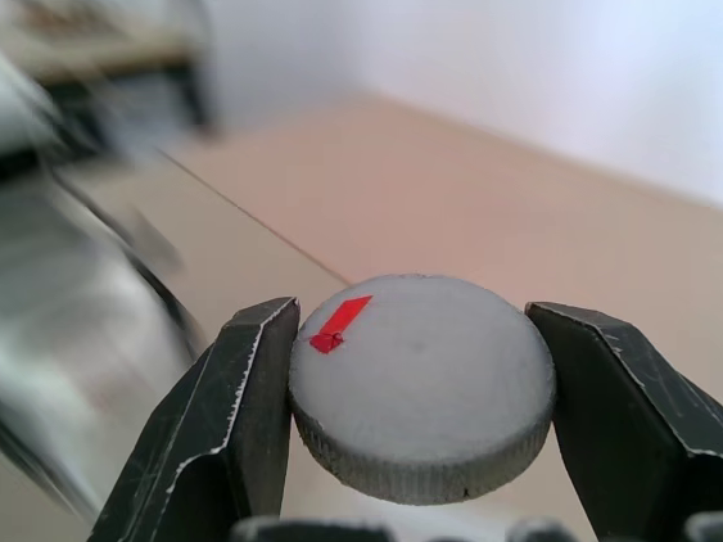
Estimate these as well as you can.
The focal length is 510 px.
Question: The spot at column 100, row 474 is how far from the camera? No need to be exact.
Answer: Roughly 141mm

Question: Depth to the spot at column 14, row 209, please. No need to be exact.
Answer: Roughly 170mm

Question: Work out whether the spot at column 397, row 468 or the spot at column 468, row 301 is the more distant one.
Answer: The spot at column 468, row 301

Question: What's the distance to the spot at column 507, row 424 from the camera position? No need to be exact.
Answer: Roughly 78mm

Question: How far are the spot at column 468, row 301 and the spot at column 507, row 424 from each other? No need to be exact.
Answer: Roughly 31mm

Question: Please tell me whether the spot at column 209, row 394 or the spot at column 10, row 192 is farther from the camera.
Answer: The spot at column 10, row 192

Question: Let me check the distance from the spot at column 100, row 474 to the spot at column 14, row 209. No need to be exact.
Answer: Roughly 93mm

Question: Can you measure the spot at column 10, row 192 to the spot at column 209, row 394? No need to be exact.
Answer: Roughly 146mm

